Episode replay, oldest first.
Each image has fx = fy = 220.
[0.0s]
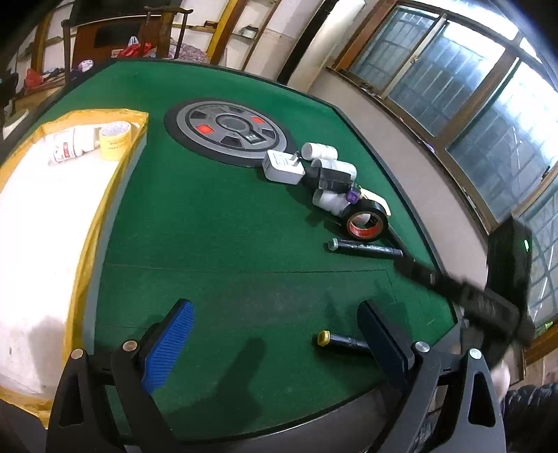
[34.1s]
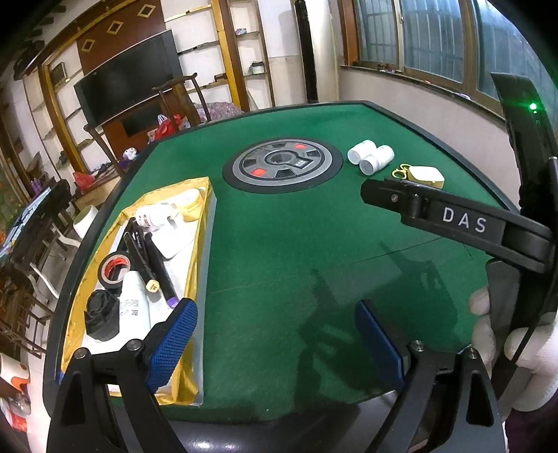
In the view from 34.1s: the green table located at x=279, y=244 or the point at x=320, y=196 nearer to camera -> The green table located at x=279, y=244
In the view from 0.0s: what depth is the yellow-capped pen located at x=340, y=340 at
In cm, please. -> 17.1 centimeters
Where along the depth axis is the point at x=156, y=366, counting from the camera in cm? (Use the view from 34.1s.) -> 6.2 centimeters
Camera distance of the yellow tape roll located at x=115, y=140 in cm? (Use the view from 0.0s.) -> 15.8 centimeters
